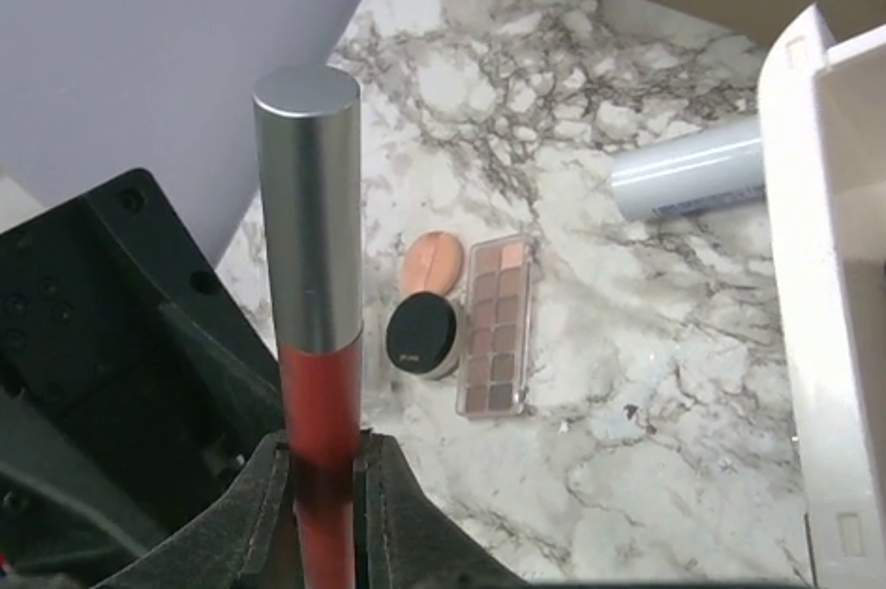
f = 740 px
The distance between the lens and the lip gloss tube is 3.4 inches.
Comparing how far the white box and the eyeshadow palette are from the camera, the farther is the eyeshadow palette.
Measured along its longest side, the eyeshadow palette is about 5.1 inches.
